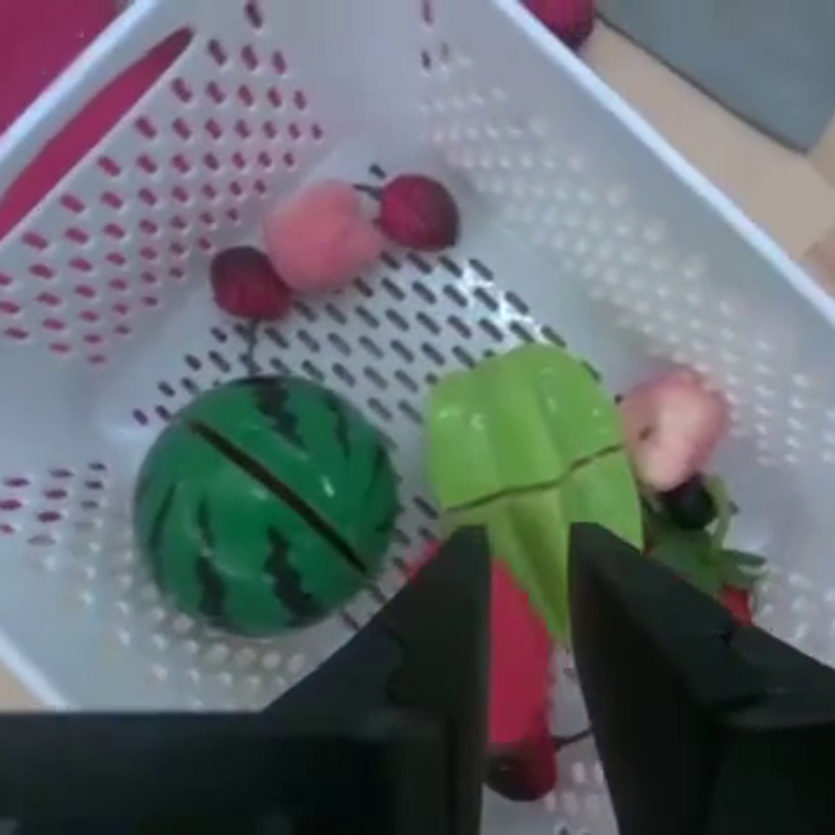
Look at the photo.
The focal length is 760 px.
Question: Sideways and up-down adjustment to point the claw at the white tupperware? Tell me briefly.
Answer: Adjust 6.8 centimeters to the right and 0.4 centimeters up.

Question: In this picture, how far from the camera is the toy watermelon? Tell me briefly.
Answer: I'd estimate 17.1 centimeters.

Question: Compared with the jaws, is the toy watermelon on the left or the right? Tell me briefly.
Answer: The answer is left.

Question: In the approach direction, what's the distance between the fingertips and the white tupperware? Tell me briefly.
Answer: Around 5.8 centimeters forward.

